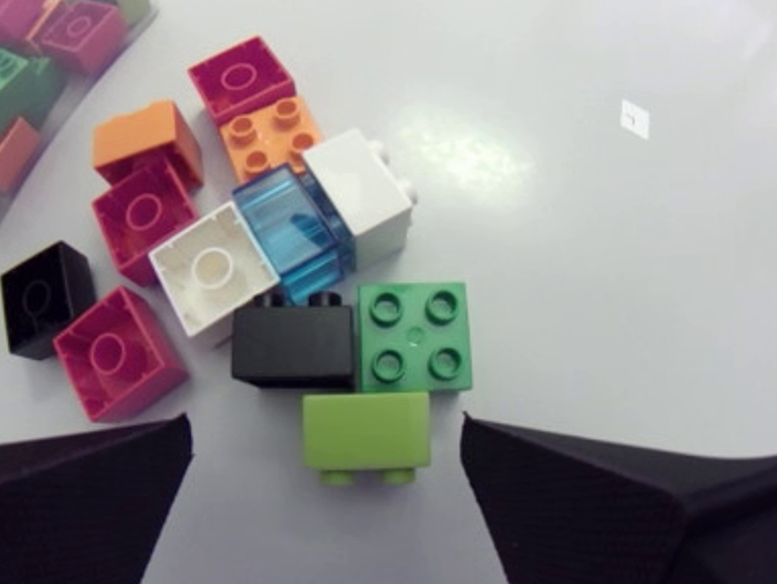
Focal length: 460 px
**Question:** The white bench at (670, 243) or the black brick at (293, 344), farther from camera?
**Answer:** The white bench

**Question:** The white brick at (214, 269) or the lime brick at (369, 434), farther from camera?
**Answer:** The white brick

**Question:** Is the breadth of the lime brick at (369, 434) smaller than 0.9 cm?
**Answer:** No

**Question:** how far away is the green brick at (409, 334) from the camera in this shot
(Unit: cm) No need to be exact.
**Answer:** 13 cm

